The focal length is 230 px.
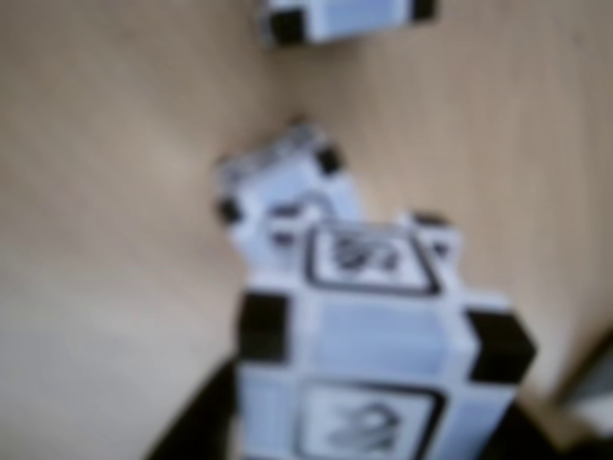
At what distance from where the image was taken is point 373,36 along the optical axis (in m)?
0.118

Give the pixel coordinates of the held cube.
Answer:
[374,355]

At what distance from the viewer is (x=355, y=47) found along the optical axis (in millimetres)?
120
